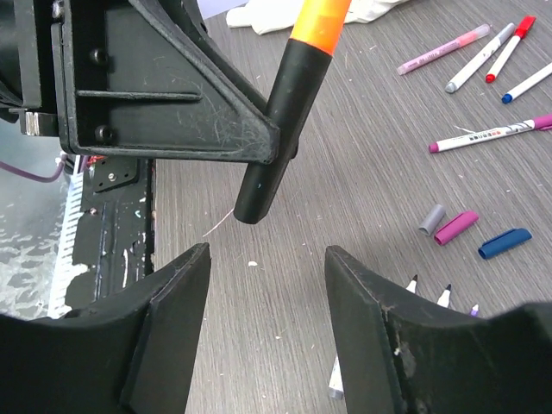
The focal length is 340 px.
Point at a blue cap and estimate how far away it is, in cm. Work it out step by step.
Location: (512, 237)
Edges: (479, 254), (528, 230)
Apparent span = √((528 - 479)² + (254 - 230)²) = 55 px
Real span ≈ 4.5 cm
Depth = focal length × real span / apparent span = 340 × 4.5 / 55 = 27.8 cm
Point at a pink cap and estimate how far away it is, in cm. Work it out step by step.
Location: (464, 219)
Edges: (435, 241), (475, 212)
Apparent span = √((475 - 435)² + (241 - 212)²) = 49 px
Real span ≈ 4.4 cm
Depth = focal length × real span / apparent span = 340 × 4.4 / 49 = 30.5 cm
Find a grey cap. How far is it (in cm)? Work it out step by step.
Location: (432, 220)
Edges: (423, 232), (443, 207)
Apparent span = √((443 - 423)² + (232 - 207)²) = 32 px
Real span ≈ 3.1 cm
Depth = focal length × real span / apparent span = 340 × 3.1 / 32 = 32.9 cm
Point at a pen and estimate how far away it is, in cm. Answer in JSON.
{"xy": [543, 122], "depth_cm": 33.3}
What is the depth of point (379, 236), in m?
0.331
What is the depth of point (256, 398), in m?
0.289
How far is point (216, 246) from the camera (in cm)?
37.7
